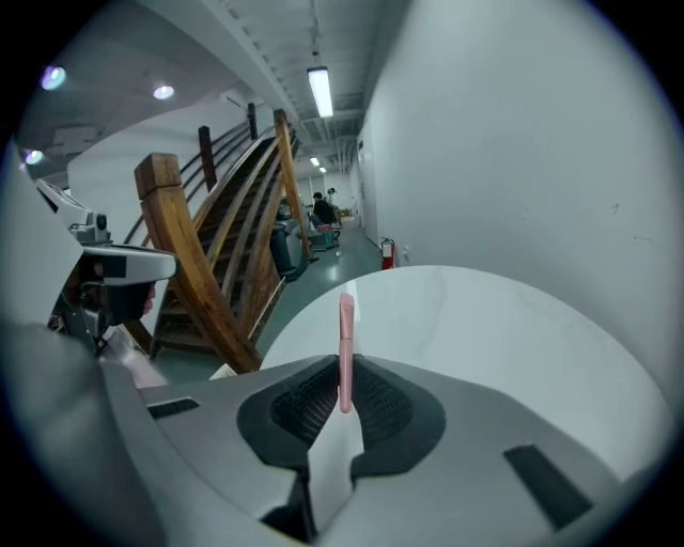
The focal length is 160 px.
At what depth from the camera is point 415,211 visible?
1.11 metres

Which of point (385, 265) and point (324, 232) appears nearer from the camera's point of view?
point (385, 265)

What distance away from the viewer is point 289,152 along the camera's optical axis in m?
2.02

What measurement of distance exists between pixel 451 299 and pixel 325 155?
522.4 cm

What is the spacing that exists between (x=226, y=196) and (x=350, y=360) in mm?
3078

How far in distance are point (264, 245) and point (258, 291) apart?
0.52m

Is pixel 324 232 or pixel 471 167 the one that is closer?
pixel 471 167

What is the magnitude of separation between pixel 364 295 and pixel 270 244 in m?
1.84

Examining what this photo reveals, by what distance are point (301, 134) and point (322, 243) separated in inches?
104.54

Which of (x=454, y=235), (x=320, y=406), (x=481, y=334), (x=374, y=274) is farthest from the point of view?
(x=454, y=235)

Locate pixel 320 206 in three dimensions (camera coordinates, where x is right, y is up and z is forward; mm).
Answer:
(-761, 2031, 4348)

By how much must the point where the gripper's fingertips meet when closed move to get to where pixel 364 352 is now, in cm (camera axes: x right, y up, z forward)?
(3.1, -4.7, 10.0)

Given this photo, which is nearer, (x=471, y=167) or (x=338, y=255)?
(x=471, y=167)

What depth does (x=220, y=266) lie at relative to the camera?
1.40 metres

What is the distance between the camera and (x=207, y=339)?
28.74 inches

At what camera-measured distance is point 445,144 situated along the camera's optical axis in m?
0.58

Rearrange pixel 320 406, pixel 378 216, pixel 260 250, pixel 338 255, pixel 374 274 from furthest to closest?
pixel 338 255 → pixel 378 216 → pixel 260 250 → pixel 374 274 → pixel 320 406

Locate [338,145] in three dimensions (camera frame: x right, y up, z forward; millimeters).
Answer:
(-240, 3673, 3756)

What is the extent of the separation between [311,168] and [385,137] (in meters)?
3.57

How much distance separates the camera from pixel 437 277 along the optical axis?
1.120ft

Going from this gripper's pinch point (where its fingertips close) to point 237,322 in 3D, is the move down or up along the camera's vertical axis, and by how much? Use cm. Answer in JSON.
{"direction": "down", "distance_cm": 21.2}

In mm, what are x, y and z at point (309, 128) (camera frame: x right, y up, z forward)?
(-813, 3247, 2731)

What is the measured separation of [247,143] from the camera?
3.21 metres

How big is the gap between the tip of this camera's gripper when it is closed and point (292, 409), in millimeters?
50

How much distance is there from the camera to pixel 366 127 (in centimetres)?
206.8

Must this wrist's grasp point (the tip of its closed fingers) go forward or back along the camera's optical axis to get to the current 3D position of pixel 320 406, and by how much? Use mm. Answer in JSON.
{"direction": "back", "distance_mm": 29}

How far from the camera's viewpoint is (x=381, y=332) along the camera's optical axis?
0.23 metres
